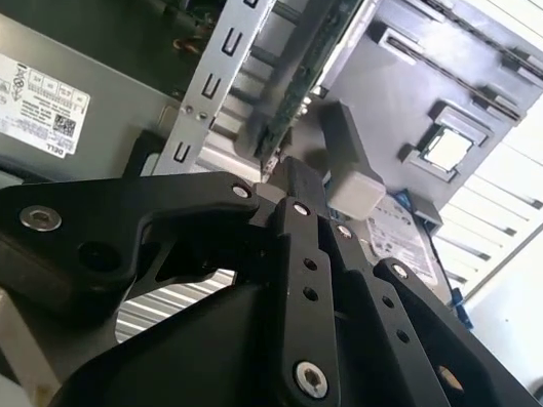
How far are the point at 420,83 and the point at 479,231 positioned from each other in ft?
0.623

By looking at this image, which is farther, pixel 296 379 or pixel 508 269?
pixel 508 269

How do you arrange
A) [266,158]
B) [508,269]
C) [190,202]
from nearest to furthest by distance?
[190,202] < [266,158] < [508,269]

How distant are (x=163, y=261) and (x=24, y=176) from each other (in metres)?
0.169

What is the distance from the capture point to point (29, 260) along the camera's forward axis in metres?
0.065

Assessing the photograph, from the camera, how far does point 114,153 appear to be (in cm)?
22.0

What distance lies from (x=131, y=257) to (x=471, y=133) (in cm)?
35.3

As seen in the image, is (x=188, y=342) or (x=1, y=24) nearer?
(x=188, y=342)

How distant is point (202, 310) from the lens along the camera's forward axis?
0.077 m

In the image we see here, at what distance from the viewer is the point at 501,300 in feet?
5.028

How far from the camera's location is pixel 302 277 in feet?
0.282

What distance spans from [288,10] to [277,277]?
0.289m

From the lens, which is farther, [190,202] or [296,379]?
[190,202]

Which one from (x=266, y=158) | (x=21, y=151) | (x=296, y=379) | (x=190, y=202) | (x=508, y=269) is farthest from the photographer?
(x=508, y=269)

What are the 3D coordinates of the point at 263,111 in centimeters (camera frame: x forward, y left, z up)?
(36.1, 0.7, 8.3)

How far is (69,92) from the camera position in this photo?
20.2 centimetres

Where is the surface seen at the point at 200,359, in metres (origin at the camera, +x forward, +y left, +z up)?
(0.066, 0.011, -0.025)

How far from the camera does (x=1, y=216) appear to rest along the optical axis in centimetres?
6.9

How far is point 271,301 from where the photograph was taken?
3.24 inches

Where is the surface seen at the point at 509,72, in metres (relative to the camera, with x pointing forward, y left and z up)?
(0.328, -0.200, 0.110)

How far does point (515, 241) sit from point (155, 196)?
0.455 meters

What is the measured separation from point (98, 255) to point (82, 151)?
16.6 cm

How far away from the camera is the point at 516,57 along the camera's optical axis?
0.312 metres
